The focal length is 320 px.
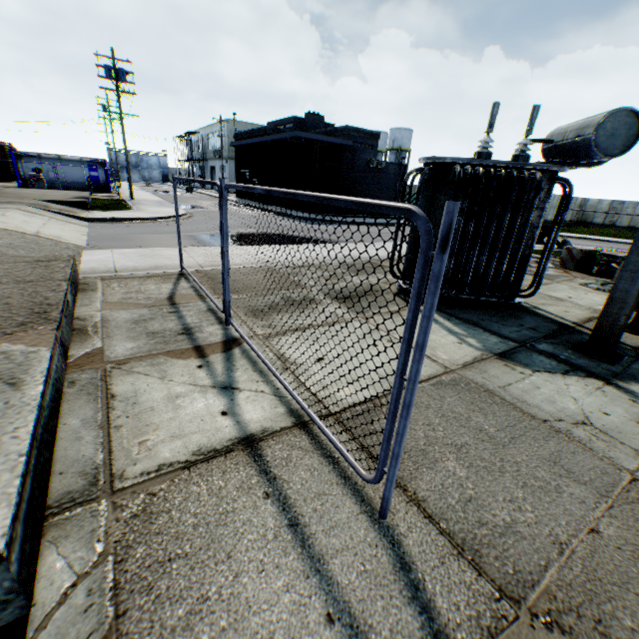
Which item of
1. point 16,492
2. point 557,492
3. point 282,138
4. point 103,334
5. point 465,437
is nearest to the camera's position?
point 16,492

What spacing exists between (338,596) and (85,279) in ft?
24.9

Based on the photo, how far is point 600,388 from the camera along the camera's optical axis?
4.34m

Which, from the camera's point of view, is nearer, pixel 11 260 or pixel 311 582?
pixel 311 582

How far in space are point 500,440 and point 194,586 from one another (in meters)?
2.94

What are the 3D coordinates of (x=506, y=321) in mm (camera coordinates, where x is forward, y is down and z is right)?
(6465, 51, 3788)

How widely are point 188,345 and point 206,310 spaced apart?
55.0 inches

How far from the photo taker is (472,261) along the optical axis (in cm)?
645

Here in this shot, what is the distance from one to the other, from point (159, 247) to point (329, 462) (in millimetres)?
10904

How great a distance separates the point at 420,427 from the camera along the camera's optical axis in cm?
333

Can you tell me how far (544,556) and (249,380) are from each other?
3061mm

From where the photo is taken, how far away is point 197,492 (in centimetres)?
245

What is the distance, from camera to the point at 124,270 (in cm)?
769

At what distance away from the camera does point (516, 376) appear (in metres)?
4.46

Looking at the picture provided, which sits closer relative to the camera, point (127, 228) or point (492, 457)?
point (492, 457)

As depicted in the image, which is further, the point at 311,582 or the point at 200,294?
the point at 200,294

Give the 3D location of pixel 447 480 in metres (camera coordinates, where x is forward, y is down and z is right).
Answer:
(2.74, 1.38, 1.10)

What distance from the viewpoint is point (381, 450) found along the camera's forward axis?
2242 millimetres

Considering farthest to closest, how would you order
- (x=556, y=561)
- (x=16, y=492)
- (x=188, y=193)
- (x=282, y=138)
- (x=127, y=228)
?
(x=188, y=193)
(x=282, y=138)
(x=127, y=228)
(x=556, y=561)
(x=16, y=492)

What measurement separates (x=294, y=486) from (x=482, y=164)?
6.70m

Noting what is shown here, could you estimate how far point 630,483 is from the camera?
2867 millimetres

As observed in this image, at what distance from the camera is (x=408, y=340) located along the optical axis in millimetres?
1896

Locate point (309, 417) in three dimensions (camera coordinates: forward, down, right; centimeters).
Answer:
(334, 103, -11)
